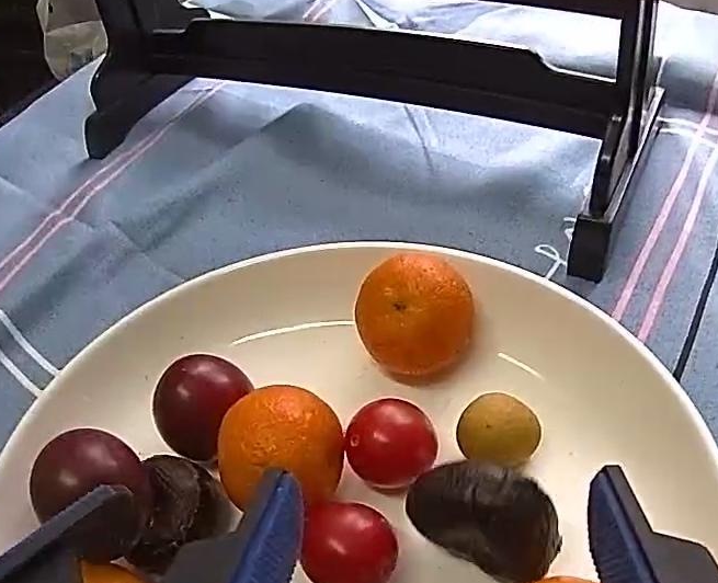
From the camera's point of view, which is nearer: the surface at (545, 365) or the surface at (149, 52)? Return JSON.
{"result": "surface at (545, 365)"}
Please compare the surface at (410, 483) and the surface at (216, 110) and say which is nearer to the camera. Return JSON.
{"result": "surface at (410, 483)"}
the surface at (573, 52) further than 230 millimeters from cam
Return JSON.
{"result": true}
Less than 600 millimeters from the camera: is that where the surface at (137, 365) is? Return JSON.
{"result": true}
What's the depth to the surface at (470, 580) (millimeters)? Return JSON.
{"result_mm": 198}
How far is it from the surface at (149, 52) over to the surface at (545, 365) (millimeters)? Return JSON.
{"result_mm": 369}
